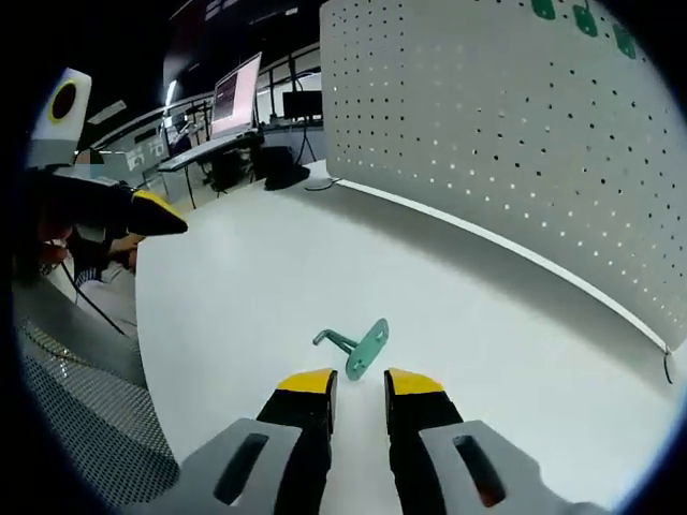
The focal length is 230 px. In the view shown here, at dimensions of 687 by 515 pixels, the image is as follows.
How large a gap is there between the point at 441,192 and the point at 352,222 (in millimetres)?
123

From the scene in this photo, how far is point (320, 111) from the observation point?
2.36 m

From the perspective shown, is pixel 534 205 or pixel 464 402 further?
pixel 534 205

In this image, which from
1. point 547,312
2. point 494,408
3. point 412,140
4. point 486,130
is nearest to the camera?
point 494,408

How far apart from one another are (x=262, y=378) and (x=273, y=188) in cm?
36.6

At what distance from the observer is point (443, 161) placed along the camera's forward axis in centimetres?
24.4

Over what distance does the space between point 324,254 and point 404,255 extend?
8.2 cm

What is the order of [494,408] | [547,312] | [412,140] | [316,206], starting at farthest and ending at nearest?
1. [316,206]
2. [412,140]
3. [547,312]
4. [494,408]

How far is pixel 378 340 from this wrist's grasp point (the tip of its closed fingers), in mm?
11

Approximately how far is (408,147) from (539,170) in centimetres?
17.0

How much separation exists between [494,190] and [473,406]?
22.1 centimetres

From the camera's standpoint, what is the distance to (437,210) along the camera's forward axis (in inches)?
12.05

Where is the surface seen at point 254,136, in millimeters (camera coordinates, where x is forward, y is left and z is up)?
(512, 284, 352)

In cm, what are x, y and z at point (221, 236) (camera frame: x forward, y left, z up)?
(27.6, 19.0, 3.8)

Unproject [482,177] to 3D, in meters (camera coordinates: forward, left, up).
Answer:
(0.219, -0.144, 0.099)

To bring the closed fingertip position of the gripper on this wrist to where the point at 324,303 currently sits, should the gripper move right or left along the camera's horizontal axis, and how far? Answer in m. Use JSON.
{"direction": "left", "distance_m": 0.038}

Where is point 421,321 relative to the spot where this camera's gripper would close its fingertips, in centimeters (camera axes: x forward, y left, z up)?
(3.6, -3.7, 1.1)

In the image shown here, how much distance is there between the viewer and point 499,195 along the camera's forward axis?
21.5cm

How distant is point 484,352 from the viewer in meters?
0.14

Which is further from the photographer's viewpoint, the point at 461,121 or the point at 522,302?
the point at 461,121

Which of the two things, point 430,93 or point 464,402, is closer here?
point 464,402

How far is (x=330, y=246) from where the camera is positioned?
245mm

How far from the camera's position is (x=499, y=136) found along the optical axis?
0.18m

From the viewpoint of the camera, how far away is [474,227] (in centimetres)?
26.9

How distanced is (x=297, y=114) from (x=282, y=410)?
293.3 cm

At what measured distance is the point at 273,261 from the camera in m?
0.23

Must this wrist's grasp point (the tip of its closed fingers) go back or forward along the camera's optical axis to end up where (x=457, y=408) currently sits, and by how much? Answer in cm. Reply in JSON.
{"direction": "back", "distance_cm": 2.0}
